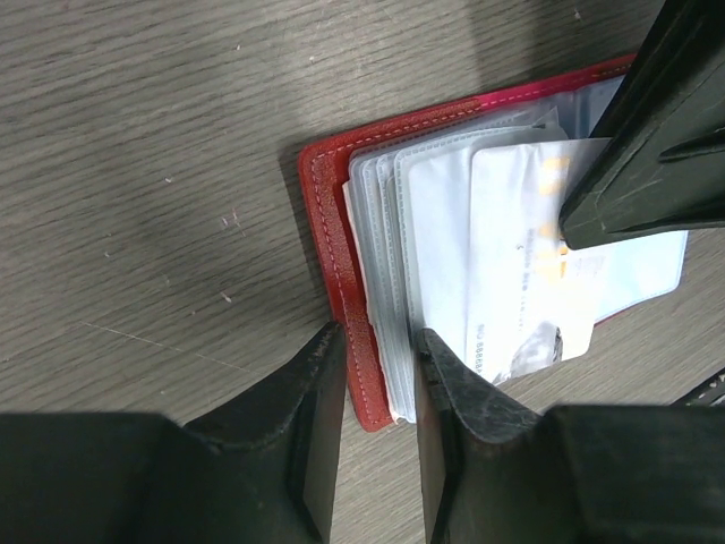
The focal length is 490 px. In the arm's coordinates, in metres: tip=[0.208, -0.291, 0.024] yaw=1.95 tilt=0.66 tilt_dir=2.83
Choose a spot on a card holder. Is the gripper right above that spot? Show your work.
Card holder: at (323, 159)
Going straight down, the gripper lands at: (373, 330)
Offset right in the image ≈ -0.013 m
Offset up in the image ≈ 0.052 m
Image right, in the arm's axes = (cos(yaw), sin(yaw)) = (cos(1.95), sin(1.95)) = (-0.370, 0.929)
Image up, in the arm's axes = (-sin(yaw), cos(yaw)) = (-0.929, -0.370)
Move = offset right × image right + offset up × image up = -0.013 × (-0.370, 0.929) + 0.052 × (-0.929, -0.370) = (-0.043, -0.031) m
Goal = tip + move = (0.208, -0.291) + (-0.043, -0.031) = (0.165, -0.322) m
Distance to move = √((-0.043)² + (-0.031)²) = 0.053 m
Lined up (within 0.02 m)? 0.053 ≥ 0.02, so no
